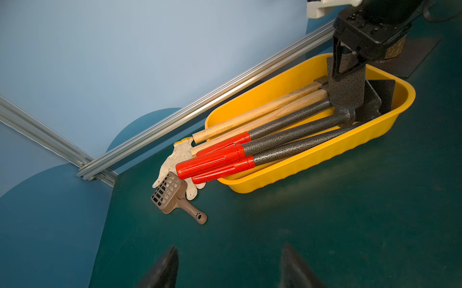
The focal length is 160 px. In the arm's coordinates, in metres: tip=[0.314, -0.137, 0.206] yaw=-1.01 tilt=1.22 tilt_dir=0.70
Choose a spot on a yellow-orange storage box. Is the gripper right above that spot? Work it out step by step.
Yellow-orange storage box: pixel (325, 154)
Where the gripper would land: (277, 283)
Error right in the image ≈ 0.120 m
Error up in the image ≈ 0.157 m
Image right, in the arm's axes = (cos(yaw), sin(yaw)) = (cos(-1.01), sin(-1.01)) = (0.532, -0.847)
Image up, in the arm's axes = (-sin(yaw), cos(yaw)) = (0.847, 0.532)
Move = error right × image right + error up × image up = 0.120 × (0.532, -0.847) + 0.157 × (0.847, 0.532) = (0.197, -0.018) m
Goal = tip + move = (0.314, -0.137) + (0.197, -0.018) = (0.511, -0.155) m
Length of the move = √(0.197² + (-0.018)²) = 0.198 m
Lined up (within 0.02 m)? 0.198 ≥ 0.02, so no
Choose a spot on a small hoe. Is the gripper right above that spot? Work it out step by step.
Small hoe: pixel (287, 135)
Where the gripper would land: (277, 283)
Error right in the image ≈ 0.069 m
Error up in the image ≈ 0.185 m
Image right, in the arm's axes = (cos(yaw), sin(yaw)) = (cos(-1.01), sin(-1.01)) = (0.532, -0.847)
Image up, in the arm's axes = (-sin(yaw), cos(yaw)) = (0.847, 0.532)
Move = error right × image right + error up × image up = 0.069 × (0.532, -0.847) + 0.185 × (0.847, 0.532) = (0.193, 0.040) m
Goal = tip + move = (0.314, -0.137) + (0.193, 0.040) = (0.507, -0.097) m
Length of the move = √(0.193² + 0.040²) = 0.197 m
Lined up (within 0.02 m)? 0.197 ≥ 0.02, so no
